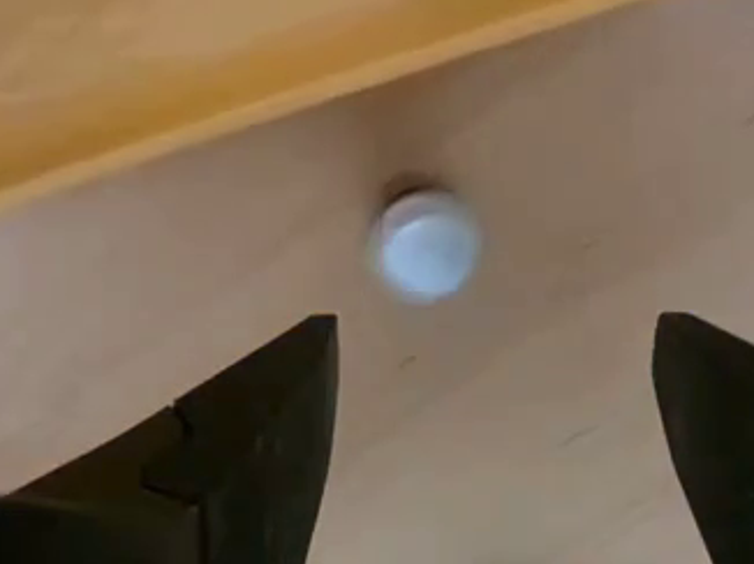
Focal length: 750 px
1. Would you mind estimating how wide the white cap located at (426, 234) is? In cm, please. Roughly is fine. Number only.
2
